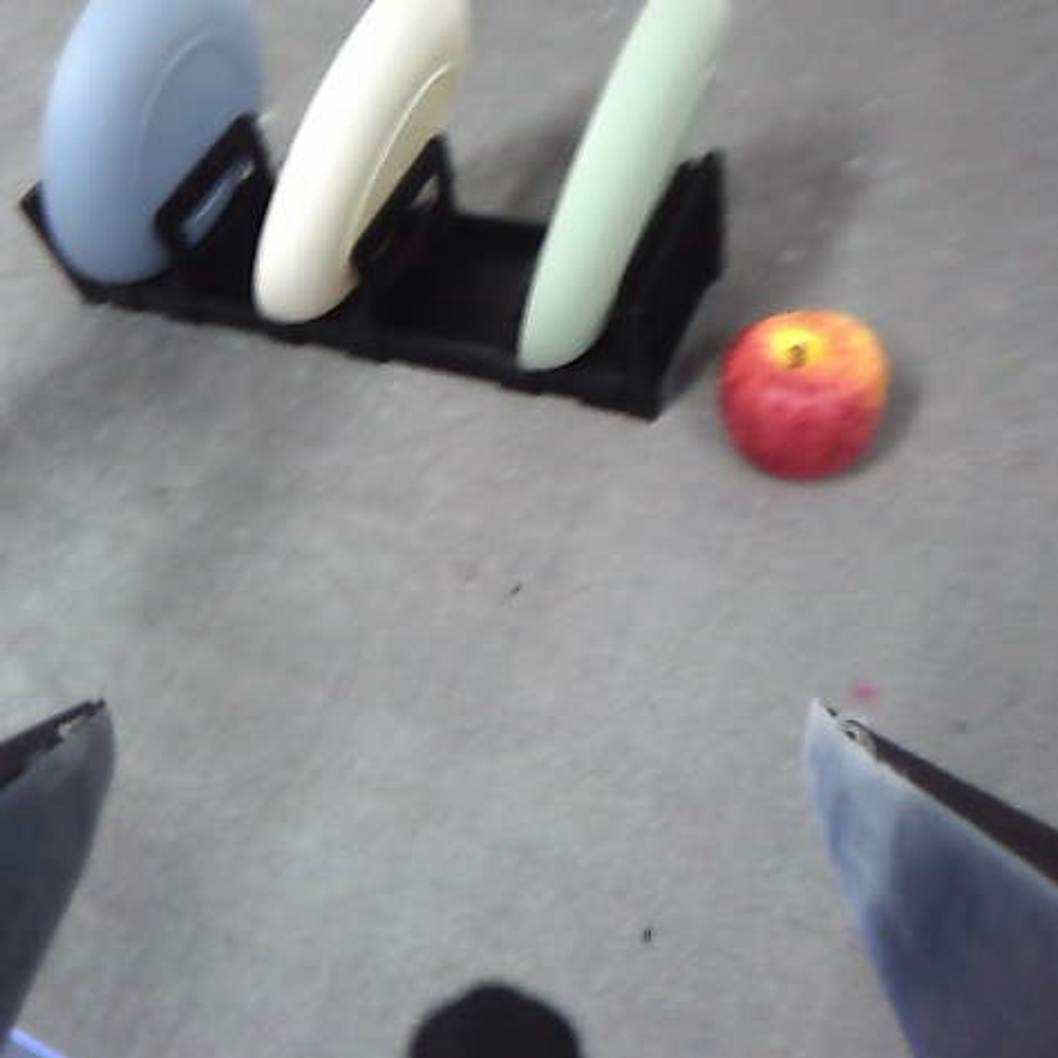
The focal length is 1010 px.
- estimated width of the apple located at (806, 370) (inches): 3
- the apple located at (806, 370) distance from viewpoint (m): 0.43
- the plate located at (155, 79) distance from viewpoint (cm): 51
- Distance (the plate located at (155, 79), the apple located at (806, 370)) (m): 0.35
